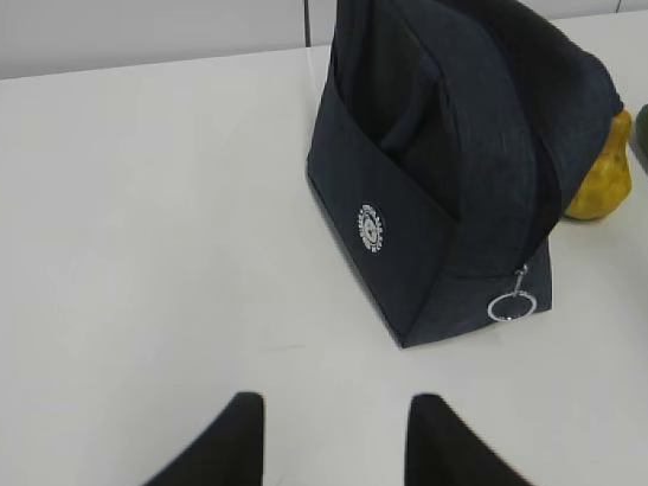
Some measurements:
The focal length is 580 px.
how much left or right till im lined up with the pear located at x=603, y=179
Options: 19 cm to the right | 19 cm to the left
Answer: 19 cm to the right
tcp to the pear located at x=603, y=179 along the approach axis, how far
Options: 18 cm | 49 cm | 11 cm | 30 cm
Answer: 30 cm
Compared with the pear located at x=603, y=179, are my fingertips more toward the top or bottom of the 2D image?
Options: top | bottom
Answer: bottom
